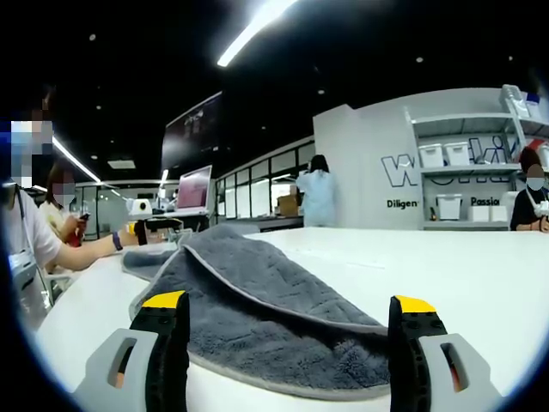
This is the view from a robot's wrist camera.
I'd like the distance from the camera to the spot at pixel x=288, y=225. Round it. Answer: Around 272 centimeters
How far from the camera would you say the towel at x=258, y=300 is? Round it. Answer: Around 17 centimeters
